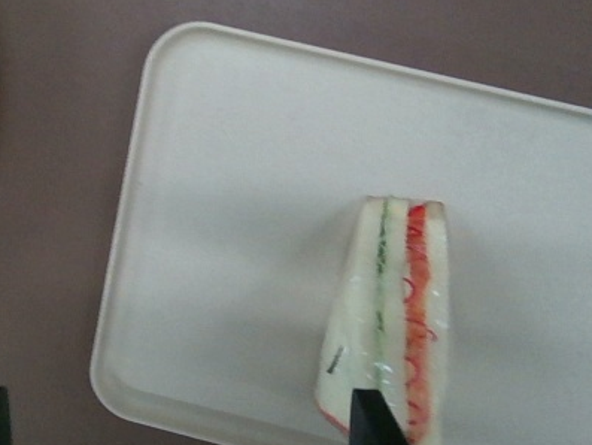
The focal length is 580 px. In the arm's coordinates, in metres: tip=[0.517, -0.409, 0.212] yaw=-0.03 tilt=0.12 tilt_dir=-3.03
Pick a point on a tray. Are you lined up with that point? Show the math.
Tray: at (239, 218)
Going straight down, the gripper lands at: (246, 231)
Gap right in the image ≈ -0.004 m
Gap up in the image ≈ 0.009 m
Image right, in the arm's axes = (cos(yaw), sin(yaw)) = (cos(-0.03), sin(-0.03)) = (1.000, -0.030)
Image up, in the arm's axes = (-sin(yaw), cos(yaw)) = (0.030, 1.000)
Move = gap right * image right + gap up * image up = -0.004 * (1.000, -0.030) + 0.009 * (0.030, 1.000) = (-0.004, 0.009) m
New position = tip + move = (0.517, -0.409) + (-0.004, 0.009) = (0.513, -0.400) m
Distance to move = sqrt((-0.004)^2 + 0.009^2) = 0.010 m
Lined up (within 0.02 m)? 0.010 < 0.02, so yes
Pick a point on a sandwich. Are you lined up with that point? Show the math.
Sandwich: at (391, 308)
Going straight down, the gripper lands at: (246, 231)
Gap right in the image ≈ 0.083 m
Gap up in the image ≈ -0.029 m
Image right, in the arm's axes = (cos(yaw), sin(yaw)) = (cos(-0.03), sin(-0.03)) = (1.000, -0.030)
Image up, in the arm's axes = (-sin(yaw), cos(yaw)) = (0.030, 1.000)
Move = gap right * image right + gap up * image up = 0.083 * (1.000, -0.030) + (-0.029) * (0.030, 1.000) = (0.082, -0.031) m
New position = tip + move = (0.517, -0.409) + (0.082, -0.031) = (0.599, -0.440) m
Distance to move = sqrt(0.082^2 + (-0.031)^2) = 0.088 m
Lined up (within 0.02 m)? 0.088 >= 0.02, so no
